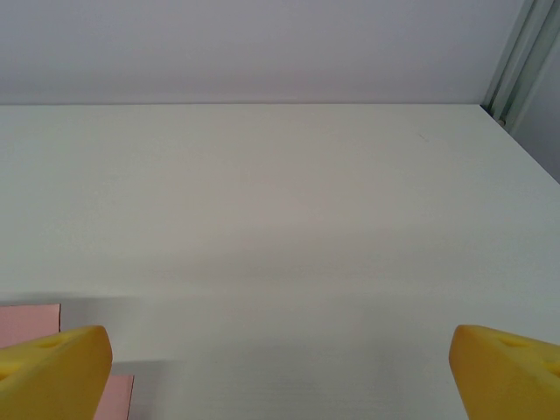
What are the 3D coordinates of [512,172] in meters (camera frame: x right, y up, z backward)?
(0.238, 0.038, -0.349)

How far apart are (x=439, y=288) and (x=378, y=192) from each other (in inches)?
4.32

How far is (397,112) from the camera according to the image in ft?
1.473

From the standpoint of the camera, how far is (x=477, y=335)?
0.277ft

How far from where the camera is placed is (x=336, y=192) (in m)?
0.323

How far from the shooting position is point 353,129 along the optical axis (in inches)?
16.30

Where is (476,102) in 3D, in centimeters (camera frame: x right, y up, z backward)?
(28.1, 15.4, -48.8)

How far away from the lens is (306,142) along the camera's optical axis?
1.286 feet

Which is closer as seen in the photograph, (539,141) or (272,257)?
(272,257)

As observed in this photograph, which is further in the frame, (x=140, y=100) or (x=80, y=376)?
(x=140, y=100)

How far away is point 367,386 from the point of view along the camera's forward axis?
0.193 metres

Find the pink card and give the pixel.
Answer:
(31, 319)

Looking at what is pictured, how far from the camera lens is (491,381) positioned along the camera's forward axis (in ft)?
0.257

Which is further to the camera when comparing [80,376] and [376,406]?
[376,406]

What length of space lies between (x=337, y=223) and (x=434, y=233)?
0.081 metres

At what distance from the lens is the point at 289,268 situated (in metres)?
0.257

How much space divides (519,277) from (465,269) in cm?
3.8

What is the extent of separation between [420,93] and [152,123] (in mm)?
366
